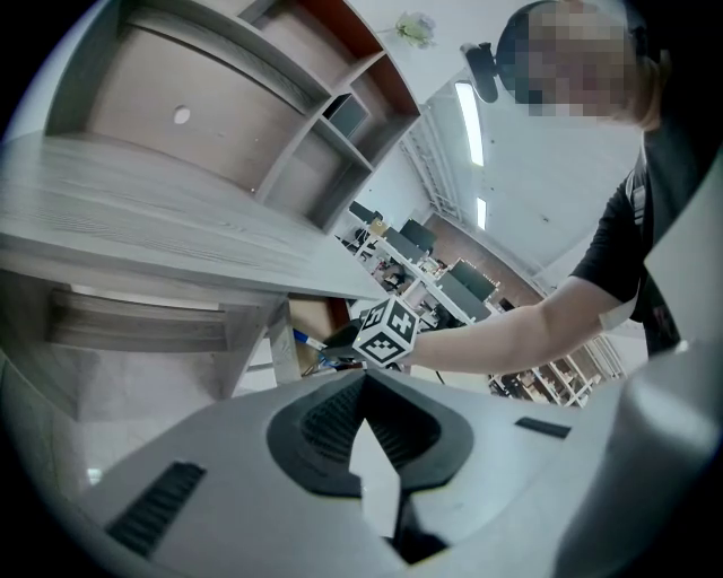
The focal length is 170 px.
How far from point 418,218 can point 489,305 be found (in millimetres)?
3245

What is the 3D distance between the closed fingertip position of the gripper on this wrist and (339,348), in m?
0.202

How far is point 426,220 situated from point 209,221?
15.702 ft

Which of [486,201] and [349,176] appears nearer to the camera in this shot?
[349,176]

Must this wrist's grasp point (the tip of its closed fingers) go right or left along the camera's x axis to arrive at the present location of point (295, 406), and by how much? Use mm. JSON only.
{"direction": "left", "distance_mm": 37}

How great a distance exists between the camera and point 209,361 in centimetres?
37.6

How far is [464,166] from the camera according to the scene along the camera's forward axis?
2035 mm

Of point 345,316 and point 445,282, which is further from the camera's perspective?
point 445,282

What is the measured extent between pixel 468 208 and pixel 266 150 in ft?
13.133

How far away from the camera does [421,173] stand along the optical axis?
9.700ft

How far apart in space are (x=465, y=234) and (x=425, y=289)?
2786 mm

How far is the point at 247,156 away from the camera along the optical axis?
331 millimetres

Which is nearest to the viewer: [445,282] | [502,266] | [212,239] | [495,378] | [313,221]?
[212,239]

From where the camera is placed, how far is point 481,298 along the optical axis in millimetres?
1534

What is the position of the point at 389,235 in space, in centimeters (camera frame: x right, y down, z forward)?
(37.0, -77.3, 231.3)

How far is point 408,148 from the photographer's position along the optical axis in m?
2.491

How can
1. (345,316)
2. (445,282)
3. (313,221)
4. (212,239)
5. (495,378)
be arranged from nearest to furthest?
(212,239)
(345,316)
(313,221)
(445,282)
(495,378)

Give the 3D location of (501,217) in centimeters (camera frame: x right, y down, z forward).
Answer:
(249.0, -132.0, 244.7)

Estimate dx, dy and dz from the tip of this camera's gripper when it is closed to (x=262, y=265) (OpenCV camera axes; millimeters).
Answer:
(-142, -86, 99)

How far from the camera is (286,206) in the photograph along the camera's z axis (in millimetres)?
491

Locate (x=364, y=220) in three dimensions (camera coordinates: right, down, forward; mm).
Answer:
(26, -1139, 2667)

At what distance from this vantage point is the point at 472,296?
158.6 cm

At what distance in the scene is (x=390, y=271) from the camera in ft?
9.971

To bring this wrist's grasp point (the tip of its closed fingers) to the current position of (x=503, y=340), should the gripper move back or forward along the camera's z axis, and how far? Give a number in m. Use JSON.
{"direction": "forward", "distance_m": 0.111}

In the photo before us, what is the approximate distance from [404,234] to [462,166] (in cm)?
150.5

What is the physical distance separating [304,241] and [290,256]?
4.46 inches
